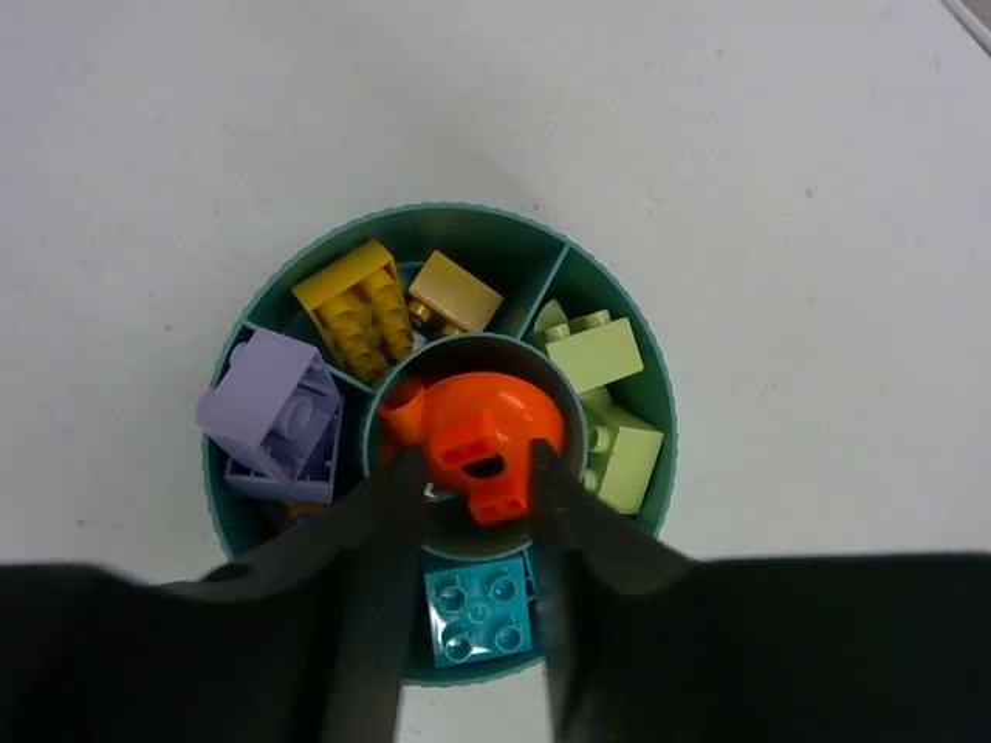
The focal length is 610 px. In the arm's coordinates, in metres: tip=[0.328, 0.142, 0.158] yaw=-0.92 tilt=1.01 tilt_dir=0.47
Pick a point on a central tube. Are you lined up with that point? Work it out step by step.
Central tube: pixel (463, 344)
Going straight down, the gripper lands at: (477, 455)
Gap right in the picture ≈ 0.001 m
Gap up in the picture ≈ 0.029 m
Picture right, in the arm's axes = (cos(yaw), sin(yaw)) = (cos(-0.92), sin(-0.92)) = (0.606, -0.796)
Picture up, in the arm's axes = (-sin(yaw), cos(yaw)) = (0.796, 0.606)
Move = gap right · picture right + gap up · picture up = 0.001 · (0.606, -0.796) + 0.029 · (0.796, 0.606) = (0.024, 0.017) m
New position = tip + move = (0.328, 0.142) + (0.024, 0.017) = (0.352, 0.159) m
Length of the move = √(0.024² + 0.017²) = 0.029 m
Lined up (within 0.02 m)? 0.029 ≥ 0.02, so no
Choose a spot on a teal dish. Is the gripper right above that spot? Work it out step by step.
Teal dish: pixel (449, 214)
Going straight down, the gripper lands at: (477, 455)
Gap right in the picture ≈ 0.002 m
Gap up in the picture ≈ 0.075 m
Picture right, in the arm's axes = (cos(yaw), sin(yaw)) = (cos(-0.92), sin(-0.92)) = (0.606, -0.796)
Picture up, in the arm's axes = (-sin(yaw), cos(yaw)) = (0.796, 0.606)
Move = gap right · picture right + gap up · picture up = 0.002 · (0.606, -0.796) + 0.075 · (0.796, 0.606) = (0.061, 0.044) m
New position = tip + move = (0.328, 0.142) + (0.061, 0.044) = (0.389, 0.186) m
Length of the move = √(0.061² + 0.044²) = 0.075 m
Lined up (within 0.02 m)? 0.075 ≥ 0.02, so no
